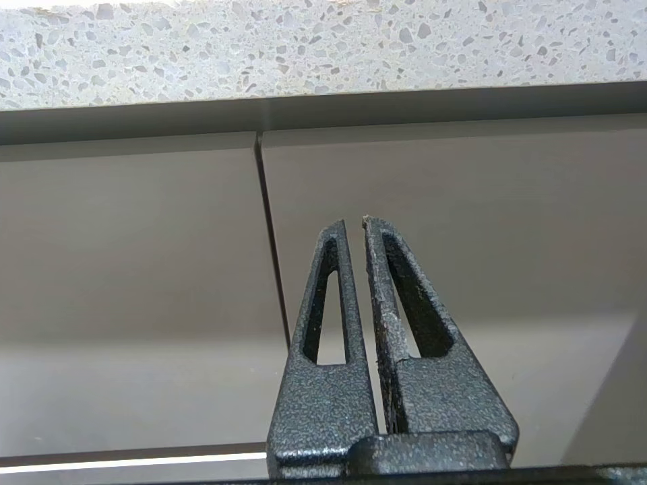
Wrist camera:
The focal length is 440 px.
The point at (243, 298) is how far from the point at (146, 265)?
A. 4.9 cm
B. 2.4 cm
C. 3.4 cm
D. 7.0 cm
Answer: D
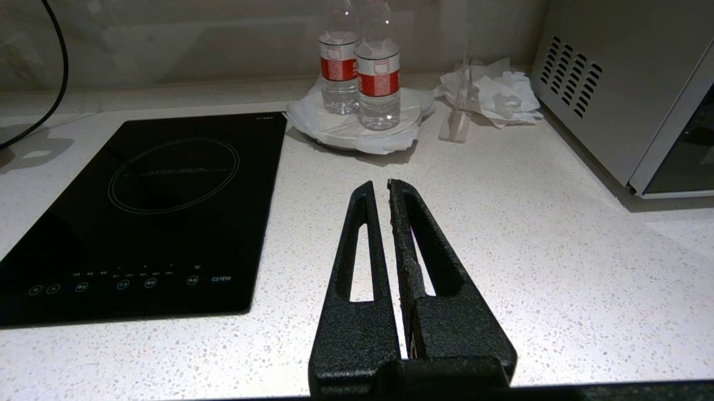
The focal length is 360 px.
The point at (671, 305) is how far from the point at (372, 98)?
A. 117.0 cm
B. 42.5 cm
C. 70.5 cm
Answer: B
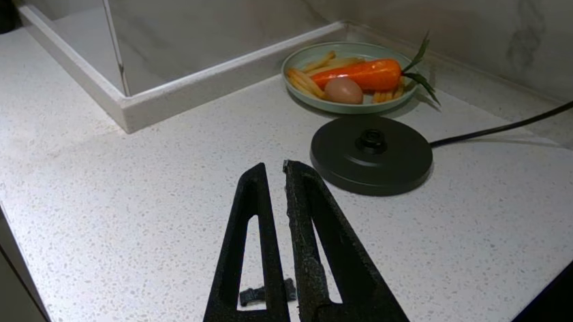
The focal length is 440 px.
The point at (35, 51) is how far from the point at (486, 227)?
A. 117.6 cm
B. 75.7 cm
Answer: B
